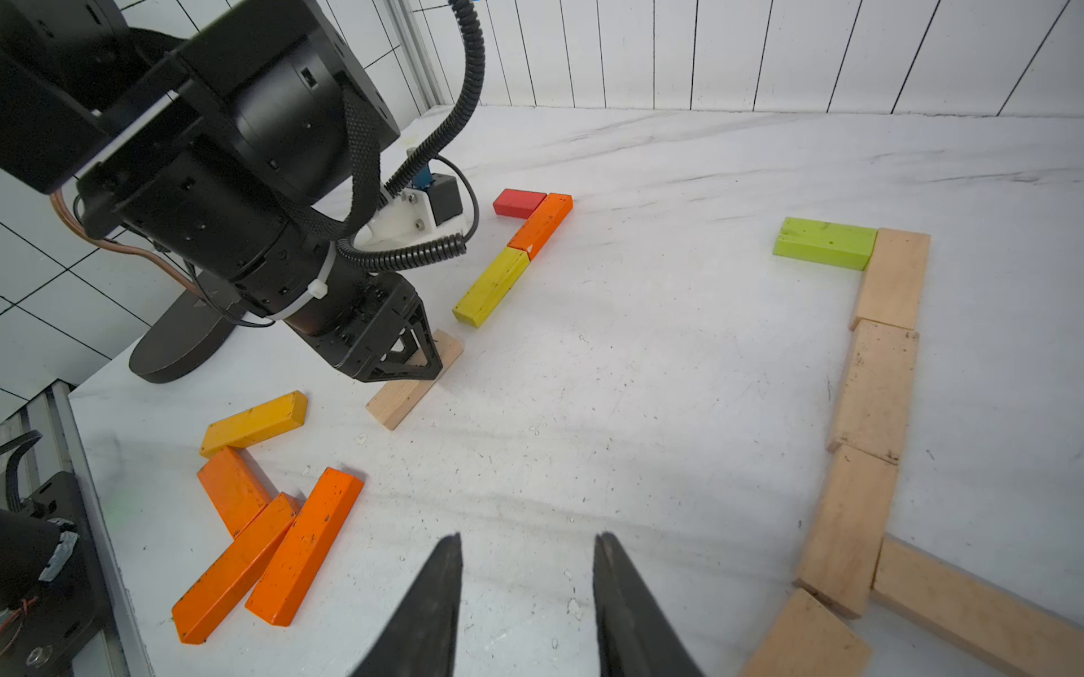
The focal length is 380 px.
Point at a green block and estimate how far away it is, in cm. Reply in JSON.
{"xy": [811, 241], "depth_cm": 29.5}
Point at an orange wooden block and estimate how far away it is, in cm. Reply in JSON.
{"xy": [555, 207], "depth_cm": 41.0}
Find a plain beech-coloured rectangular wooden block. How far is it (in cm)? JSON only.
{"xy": [878, 377], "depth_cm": 22.2}
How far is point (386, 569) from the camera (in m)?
0.25
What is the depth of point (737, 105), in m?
0.47
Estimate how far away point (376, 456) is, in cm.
30.0
